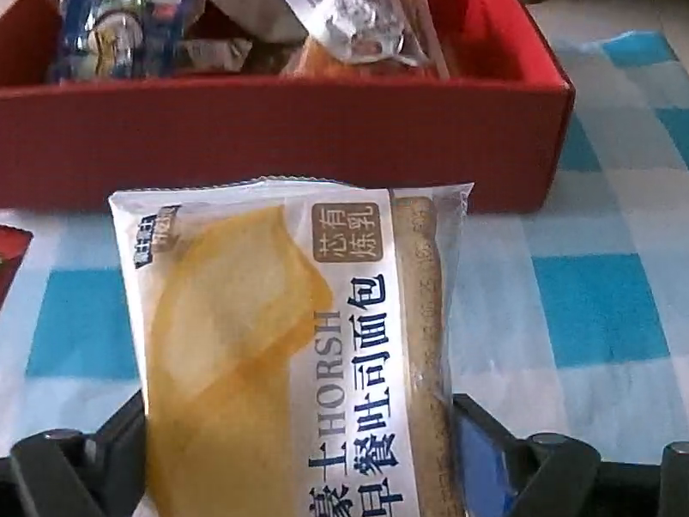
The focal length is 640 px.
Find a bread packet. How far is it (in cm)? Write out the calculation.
Location: (296, 372)
Endpoints: (141, 389), (450, 379)
Size in pixels = sqrt((450 - 141)^2 + (389 - 379)^2) = 309 px
True size ≈ 6.4 cm
Distance from the camera = focal length * true size / size in pixels = 640 * 6.4 / 309 = 13.3 cm
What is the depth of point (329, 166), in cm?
27.0
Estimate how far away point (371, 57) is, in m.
0.273
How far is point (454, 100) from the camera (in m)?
0.243
